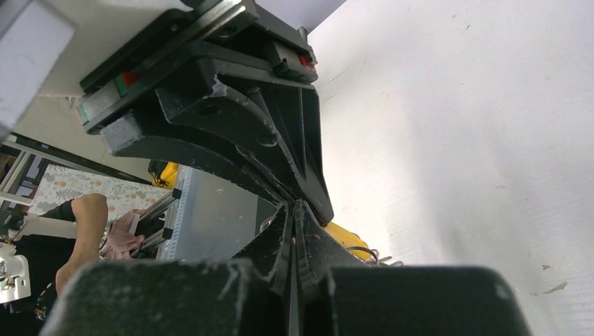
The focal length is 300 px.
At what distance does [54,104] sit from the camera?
92.70 inches

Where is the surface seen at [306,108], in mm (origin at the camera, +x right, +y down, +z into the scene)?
(5, -35, 169)

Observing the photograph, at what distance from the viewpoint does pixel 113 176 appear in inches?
97.27

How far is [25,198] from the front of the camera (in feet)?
7.533

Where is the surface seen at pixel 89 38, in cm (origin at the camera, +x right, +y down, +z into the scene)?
(-5.9, -3.8, 8.5)

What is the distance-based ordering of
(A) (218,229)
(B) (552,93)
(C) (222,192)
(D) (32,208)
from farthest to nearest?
(D) (32,208), (C) (222,192), (A) (218,229), (B) (552,93)

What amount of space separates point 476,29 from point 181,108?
0.418 meters

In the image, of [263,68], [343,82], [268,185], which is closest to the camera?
[263,68]

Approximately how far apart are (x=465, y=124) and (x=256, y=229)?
374mm

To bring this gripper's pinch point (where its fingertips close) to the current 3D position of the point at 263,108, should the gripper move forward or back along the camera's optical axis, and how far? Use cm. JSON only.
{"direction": "back", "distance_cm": 2.7}

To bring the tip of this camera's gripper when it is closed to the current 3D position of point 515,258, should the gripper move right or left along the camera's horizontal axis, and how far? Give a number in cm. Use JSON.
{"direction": "right", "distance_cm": 18.9}

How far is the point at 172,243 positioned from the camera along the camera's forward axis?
2.604 ft

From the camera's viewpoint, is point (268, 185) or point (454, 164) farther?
point (454, 164)

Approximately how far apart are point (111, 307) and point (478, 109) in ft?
1.261

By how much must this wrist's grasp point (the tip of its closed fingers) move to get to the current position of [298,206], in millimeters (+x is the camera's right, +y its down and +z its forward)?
(2, -2, -18)

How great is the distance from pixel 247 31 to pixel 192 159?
0.186ft

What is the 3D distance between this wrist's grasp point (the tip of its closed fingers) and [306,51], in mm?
79

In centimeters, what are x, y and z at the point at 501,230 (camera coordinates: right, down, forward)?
(18.6, 5.5, 27.3)

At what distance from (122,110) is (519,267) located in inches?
12.11

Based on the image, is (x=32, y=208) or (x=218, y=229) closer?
(x=218, y=229)

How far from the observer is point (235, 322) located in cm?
3.0

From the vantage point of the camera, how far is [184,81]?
0.303 ft

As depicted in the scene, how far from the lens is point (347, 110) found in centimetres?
49.7

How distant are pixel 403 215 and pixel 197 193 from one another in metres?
0.599

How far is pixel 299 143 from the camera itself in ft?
0.521

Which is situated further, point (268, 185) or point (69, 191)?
point (69, 191)

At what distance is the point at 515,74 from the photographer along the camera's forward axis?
0.319 m
